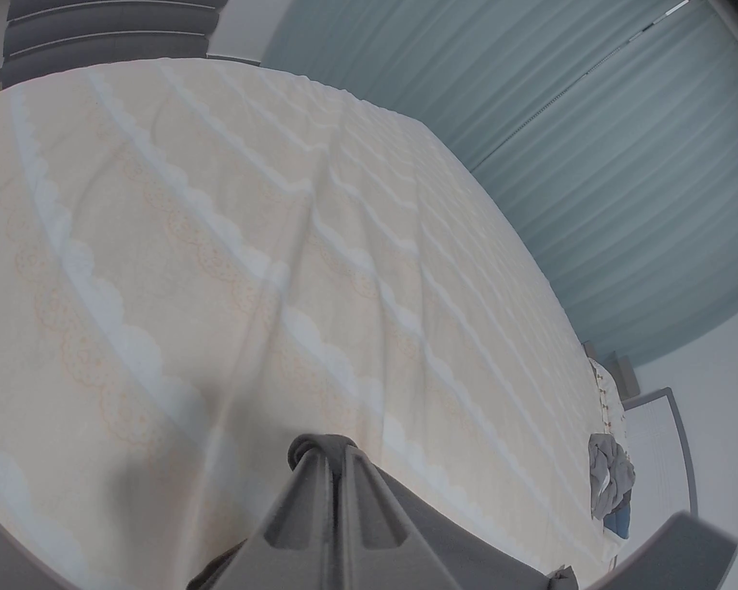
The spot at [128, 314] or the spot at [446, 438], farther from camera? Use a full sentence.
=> Of the spot at [128, 314] and the spot at [446, 438], the more distant from the viewpoint is the spot at [446, 438].
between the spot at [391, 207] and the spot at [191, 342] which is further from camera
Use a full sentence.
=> In terms of distance to the camera, between the spot at [391, 207] and the spot at [191, 342] the larger belongs to the spot at [391, 207].
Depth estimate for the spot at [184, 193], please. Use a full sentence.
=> The spot at [184, 193] has a depth from the camera of 12.3 cm.
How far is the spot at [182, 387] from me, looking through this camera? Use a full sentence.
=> As far as I can tell, the spot at [182, 387] is 7.8 cm from the camera.
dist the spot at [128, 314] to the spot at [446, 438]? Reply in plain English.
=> Straight-line distance, the spot at [128, 314] to the spot at [446, 438]: 20.4 cm.
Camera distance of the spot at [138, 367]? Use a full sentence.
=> The camera sees the spot at [138, 367] at a depth of 7.0 cm.
